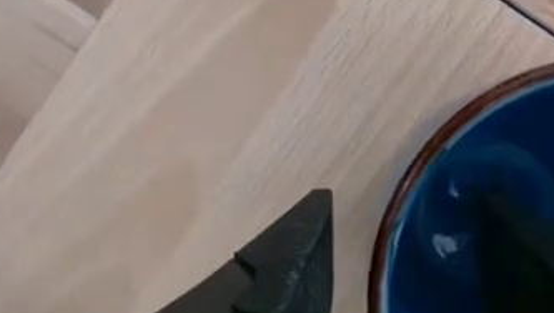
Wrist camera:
Question: How do pixel <110, 205> and pixel <30, 74> compare, which is closer to the camera? Tell me briefly.
Answer: Going with pixel <110, 205>.

Question: Next, the distance between pixel <120, 22> and pixel <72, 120>. Round it. Tell me briefly.
Answer: Roughly 4 centimetres.

Question: Does pixel <205, 252> sit beyond the 9 centimetres mark from the camera?
Answer: yes

Question: From this vantage point, how far off is pixel <340, 165>? Round it. Tell me briefly.
Answer: Maybe 20 centimetres.

Question: Can you tell how far pixel <120, 22> is from the camera? Round it. Tell me briefly.
Answer: 21 centimetres.

Question: What distance is pixel <72, 120> from the camera at? Round it. Tell me briefly.
Answer: Maybe 21 centimetres.

Question: depth from camera for pixel <133, 85>
Round it. Tell me briefly.
Answer: Pixel <133, 85> sits about 21 centimetres away.

